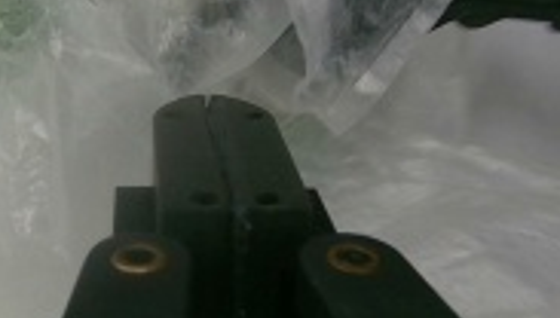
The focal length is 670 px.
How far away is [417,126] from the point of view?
0.251m

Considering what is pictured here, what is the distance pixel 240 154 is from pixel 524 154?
19.9 cm

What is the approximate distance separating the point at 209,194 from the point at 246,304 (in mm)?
14

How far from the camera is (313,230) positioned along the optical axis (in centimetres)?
8.3

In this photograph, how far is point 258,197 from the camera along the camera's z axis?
8.2 centimetres

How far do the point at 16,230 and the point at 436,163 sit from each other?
149mm

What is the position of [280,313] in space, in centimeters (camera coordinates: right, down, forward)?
(0.0, 1.8, 8.1)

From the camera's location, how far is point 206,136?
96mm

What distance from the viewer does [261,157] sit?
0.090 m

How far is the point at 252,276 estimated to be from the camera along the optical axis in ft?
0.263

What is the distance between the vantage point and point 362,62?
13.4 centimetres

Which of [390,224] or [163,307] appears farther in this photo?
[390,224]

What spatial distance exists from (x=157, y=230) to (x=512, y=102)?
22.0cm

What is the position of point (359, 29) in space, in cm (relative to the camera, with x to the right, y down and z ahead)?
(1.5, -2.5, 13.1)

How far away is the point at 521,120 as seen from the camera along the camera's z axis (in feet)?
0.894

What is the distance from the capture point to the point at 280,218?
0.080m

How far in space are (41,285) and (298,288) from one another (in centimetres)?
11.1

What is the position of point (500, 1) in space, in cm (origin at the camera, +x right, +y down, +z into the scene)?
(4.8, -3.5, 15.7)
